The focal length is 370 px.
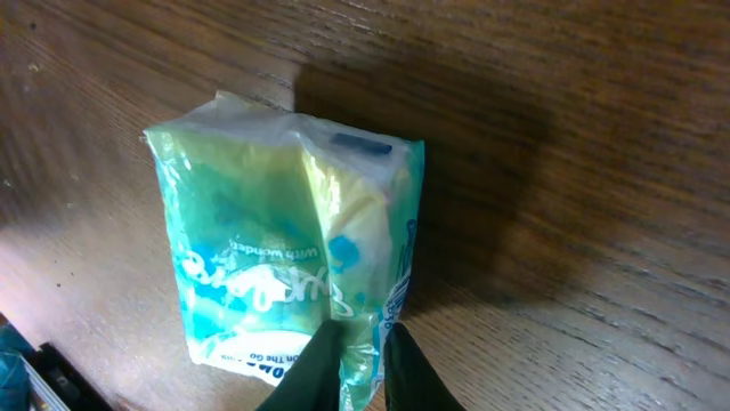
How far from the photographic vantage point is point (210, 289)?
8.7 cm

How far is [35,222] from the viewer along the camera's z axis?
0.769ft

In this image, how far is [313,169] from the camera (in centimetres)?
6.9

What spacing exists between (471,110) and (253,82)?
60 millimetres

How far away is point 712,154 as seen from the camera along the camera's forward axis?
0.191 feet

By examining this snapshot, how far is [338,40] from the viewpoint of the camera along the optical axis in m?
0.08

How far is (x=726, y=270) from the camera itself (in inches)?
2.48

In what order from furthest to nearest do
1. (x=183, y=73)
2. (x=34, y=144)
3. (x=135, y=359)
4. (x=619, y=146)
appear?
(x=135, y=359)
(x=34, y=144)
(x=183, y=73)
(x=619, y=146)

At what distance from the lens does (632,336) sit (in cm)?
7.4

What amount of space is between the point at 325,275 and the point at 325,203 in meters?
0.02

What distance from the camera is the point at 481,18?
6.8 centimetres

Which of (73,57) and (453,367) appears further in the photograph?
(73,57)

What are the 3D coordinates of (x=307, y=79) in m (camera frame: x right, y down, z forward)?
(-0.013, -0.031, 0.092)

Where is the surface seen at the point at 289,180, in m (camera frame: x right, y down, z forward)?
(-0.014, -0.005, 0.072)

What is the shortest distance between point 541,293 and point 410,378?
1.43 inches

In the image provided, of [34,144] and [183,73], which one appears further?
[34,144]

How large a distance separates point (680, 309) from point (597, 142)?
3.6cm

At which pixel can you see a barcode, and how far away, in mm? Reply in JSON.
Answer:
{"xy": [400, 284], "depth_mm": 80}
